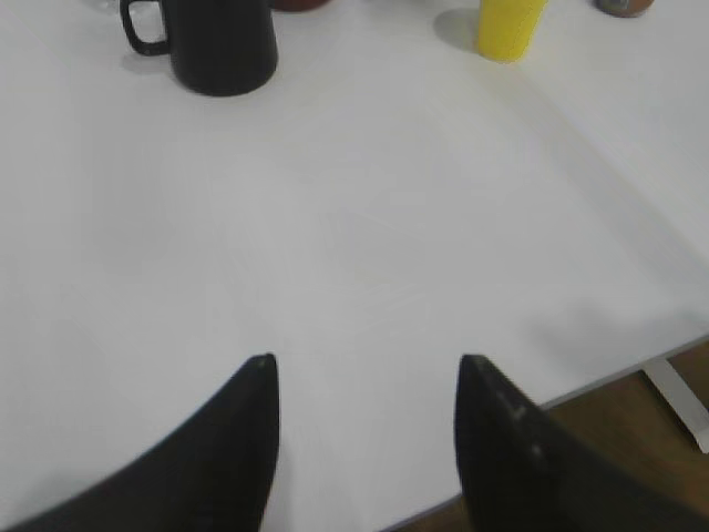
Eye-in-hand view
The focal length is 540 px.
Need to align with the yellow cup @ (510, 29): what's my horizontal and vertical correction? Reply in plain English. -> Needs 126 mm to the right and 78 mm up to point at the yellow cup @ (510, 29).
How much up or down, in gripper terms, separates the jaws' aim from the black cup @ (223, 45)? Reply in plain English. -> Shift 66 mm up to line up.
Determine if the end effector, advanced 700 mm along its pointing direction, would still be short of the yellow cup @ (510, 29). Answer yes or no. -> No
how far is the black cup @ (223, 45) in front of gripper along the direction its pointing
Reply in plain English. -> 350 mm in the pointing direction.
